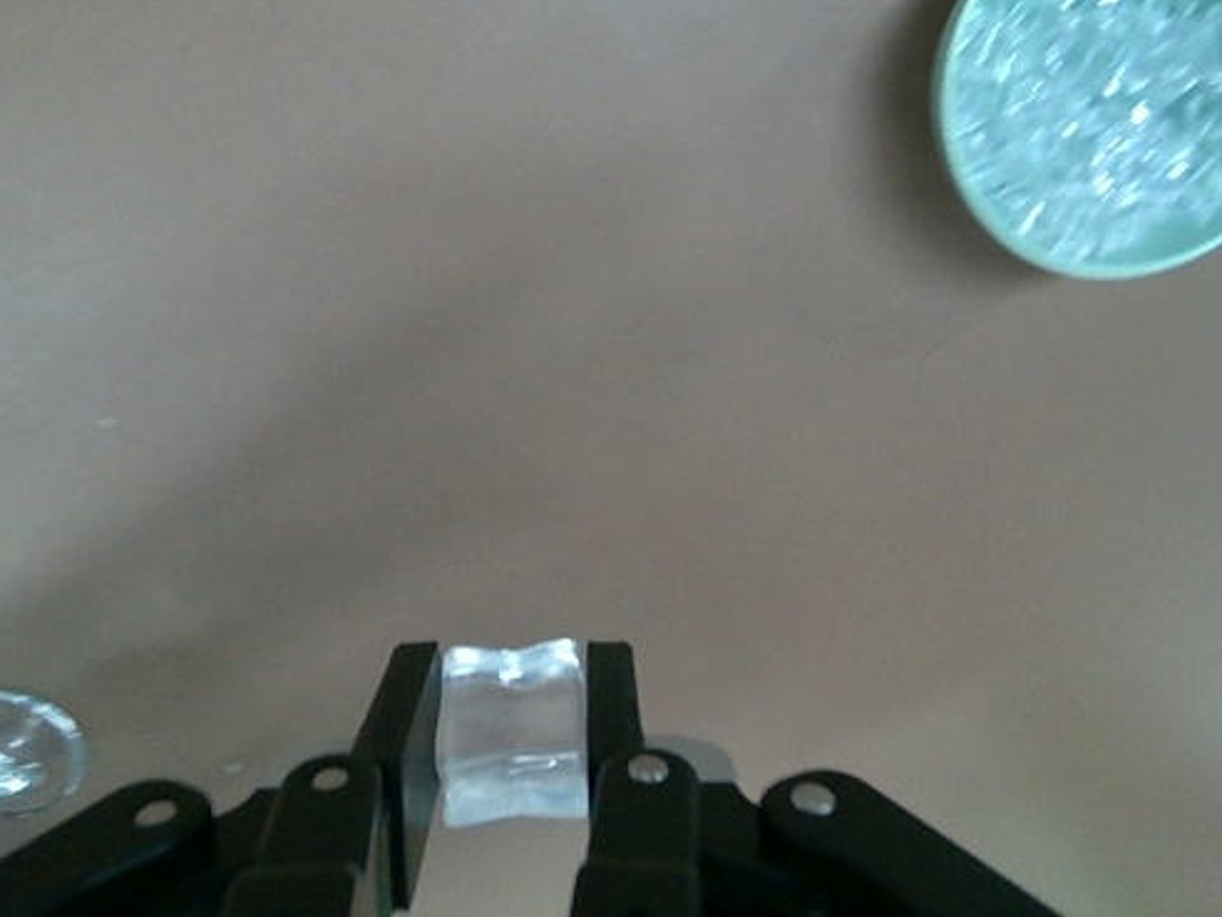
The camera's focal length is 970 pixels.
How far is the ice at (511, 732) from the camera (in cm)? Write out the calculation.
Physical size ≈ 2.7 cm
Endpoints: (505, 648), (518, 817)
Size in the image = √((518 − 505)² + (817 − 648)²) = 169 px
Depth = focal length × physical size / size in the image = 970 × 2.7 / 169 = 15.5 cm
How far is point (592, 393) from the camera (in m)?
0.41
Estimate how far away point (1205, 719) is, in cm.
45.9
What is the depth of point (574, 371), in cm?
40.3
